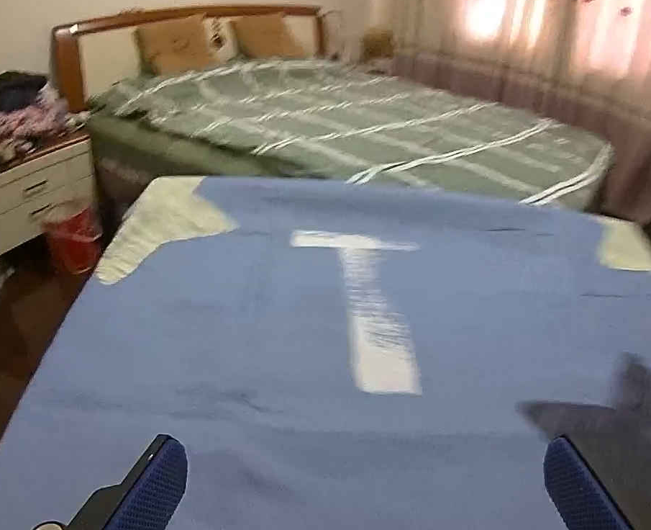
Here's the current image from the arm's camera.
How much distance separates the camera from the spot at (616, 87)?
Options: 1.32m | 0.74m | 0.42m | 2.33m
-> 2.33m
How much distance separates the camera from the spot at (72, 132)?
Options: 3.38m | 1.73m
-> 1.73m
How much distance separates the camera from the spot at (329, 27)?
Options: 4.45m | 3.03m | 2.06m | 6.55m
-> 3.03m
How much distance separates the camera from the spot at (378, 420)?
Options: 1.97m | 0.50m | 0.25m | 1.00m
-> 0.25m
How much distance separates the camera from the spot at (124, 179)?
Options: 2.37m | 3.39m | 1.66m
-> 1.66m
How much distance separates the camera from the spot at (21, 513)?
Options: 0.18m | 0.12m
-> 0.18m
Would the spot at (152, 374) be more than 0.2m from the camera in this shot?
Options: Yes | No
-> Yes
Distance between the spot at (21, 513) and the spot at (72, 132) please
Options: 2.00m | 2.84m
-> 2.00m
